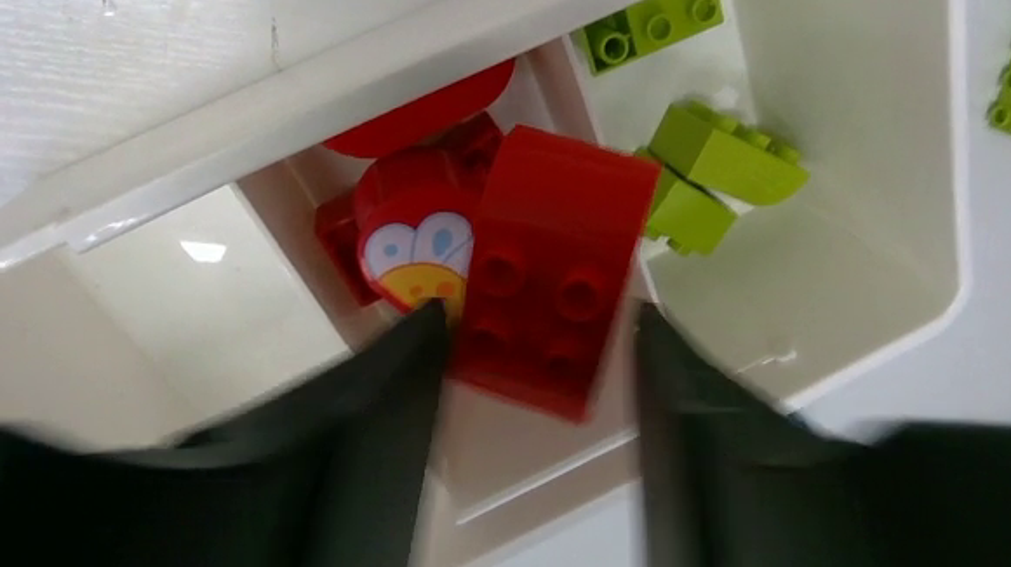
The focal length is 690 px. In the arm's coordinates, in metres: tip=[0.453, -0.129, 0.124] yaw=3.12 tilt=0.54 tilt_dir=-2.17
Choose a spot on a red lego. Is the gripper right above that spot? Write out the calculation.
Red lego: at (562, 207)
Going straight down, the gripper lands at: (529, 315)
Offset right in the picture: about 0.004 m
Offset up in the picture: about 0.028 m
Picture right, in the arm's axes = (cos(yaw), sin(yaw)) = (cos(3.12), sin(3.12)) = (-1.000, 0.022)
Picture up, in the arm's axes = (-sin(yaw), cos(yaw)) = (-0.022, -1.000)
Move = offset right * picture right + offset up * picture up = 0.004 * (-1.000, 0.022) + 0.028 * (-0.022, -1.000) = (-0.005, -0.028) m
Target = tip + move = (0.453, -0.129) + (-0.005, -0.028) = (0.448, -0.157) m
Distance to move = sqrt((-0.005)^2 + (-0.028)^2) = 0.028 m
Lined up (within 0.02 m)? 0.028 >= 0.02, so no
